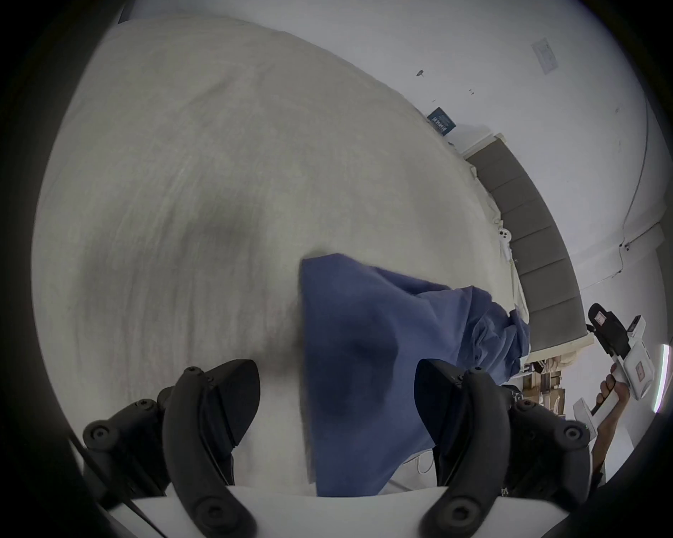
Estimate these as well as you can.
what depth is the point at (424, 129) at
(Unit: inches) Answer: I'd estimate 21.1 in.
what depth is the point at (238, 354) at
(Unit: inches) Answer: I'd estimate 3.6 in.
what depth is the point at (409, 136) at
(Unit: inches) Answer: I'd estimate 15.3 in.
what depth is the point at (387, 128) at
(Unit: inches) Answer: I'd estimate 12.5 in.
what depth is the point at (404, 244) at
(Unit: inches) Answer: I'd estimate 8.3 in.
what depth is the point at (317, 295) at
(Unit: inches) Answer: I'd estimate 5.0 in.
